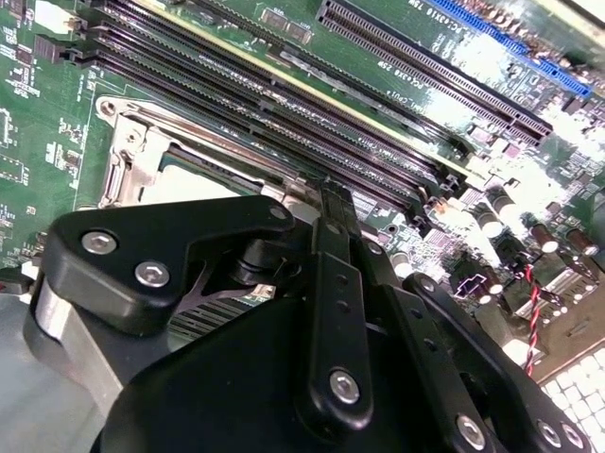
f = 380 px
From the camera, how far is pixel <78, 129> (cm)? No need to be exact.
15 cm
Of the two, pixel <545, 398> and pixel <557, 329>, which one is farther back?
pixel <557, 329>
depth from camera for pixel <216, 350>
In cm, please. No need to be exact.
7 cm
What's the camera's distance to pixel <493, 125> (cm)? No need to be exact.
14 cm
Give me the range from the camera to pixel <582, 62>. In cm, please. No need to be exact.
8 cm
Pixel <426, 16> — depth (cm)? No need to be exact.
12 cm
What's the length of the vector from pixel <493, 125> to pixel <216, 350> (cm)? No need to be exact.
12 cm
